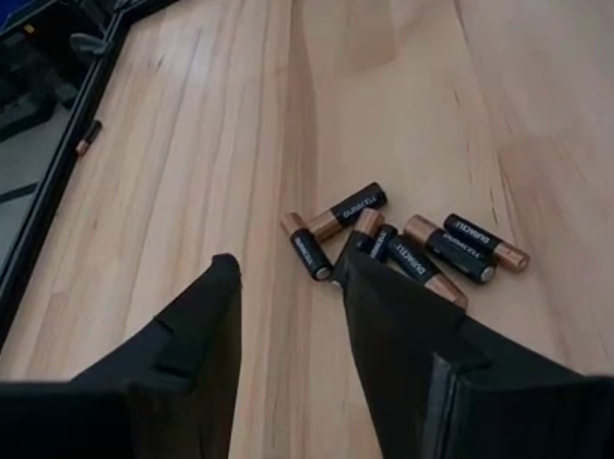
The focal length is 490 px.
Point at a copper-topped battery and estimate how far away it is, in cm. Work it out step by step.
Position in the image: (338, 218)
Endpoints: (314, 231), (383, 191)
Size in the image = √((383 − 314)² + (231 − 191)²) = 80 px
True size ≈ 4.7 cm
Distance from the camera = focal length × true size / size in the image = 490 × 4.7 / 80 = 28.8 cm
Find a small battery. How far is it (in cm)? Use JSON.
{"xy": [308, 249], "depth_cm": 28.7}
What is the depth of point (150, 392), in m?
0.044
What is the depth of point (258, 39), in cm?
47.9
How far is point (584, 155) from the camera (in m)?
0.249
